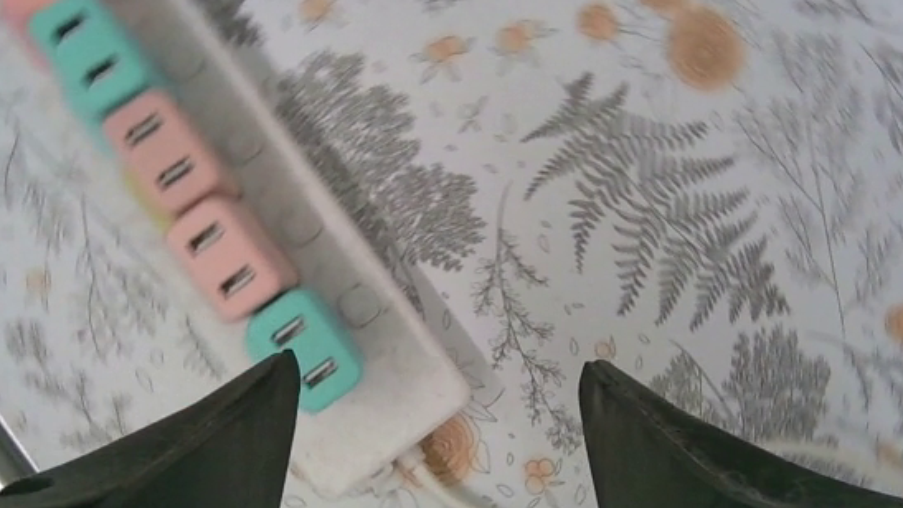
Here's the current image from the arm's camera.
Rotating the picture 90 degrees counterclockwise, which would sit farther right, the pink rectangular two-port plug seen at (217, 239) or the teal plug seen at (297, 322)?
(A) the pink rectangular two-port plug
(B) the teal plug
B

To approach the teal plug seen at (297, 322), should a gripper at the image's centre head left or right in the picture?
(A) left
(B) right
A

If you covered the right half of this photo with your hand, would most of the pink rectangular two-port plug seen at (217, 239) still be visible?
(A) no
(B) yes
B

